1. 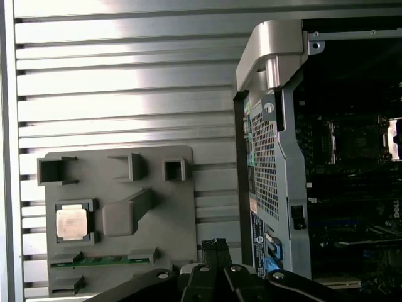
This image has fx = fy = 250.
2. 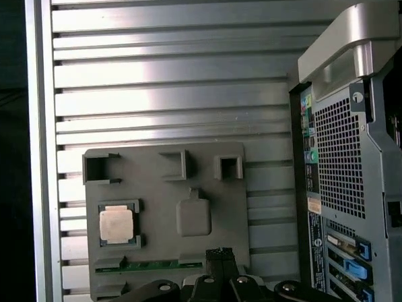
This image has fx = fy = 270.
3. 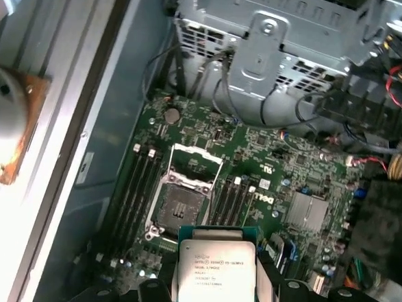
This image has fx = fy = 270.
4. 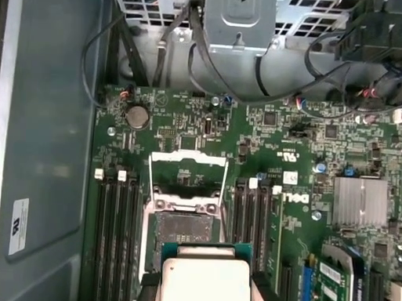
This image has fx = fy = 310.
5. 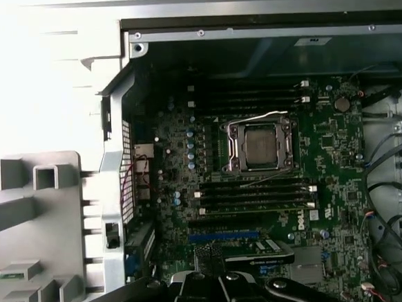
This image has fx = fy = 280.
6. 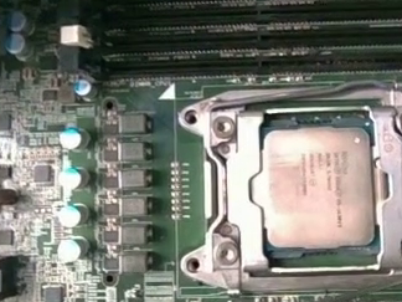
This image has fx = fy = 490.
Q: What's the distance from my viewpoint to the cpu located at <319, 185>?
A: 17.7 cm.
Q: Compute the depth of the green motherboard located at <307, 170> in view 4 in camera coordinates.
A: 29.2 cm.
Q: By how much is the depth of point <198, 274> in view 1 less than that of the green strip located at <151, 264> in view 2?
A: 24.4 cm.
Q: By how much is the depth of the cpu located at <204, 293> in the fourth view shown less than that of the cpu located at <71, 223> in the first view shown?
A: 20.3 cm.
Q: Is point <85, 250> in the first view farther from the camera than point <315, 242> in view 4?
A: Yes.
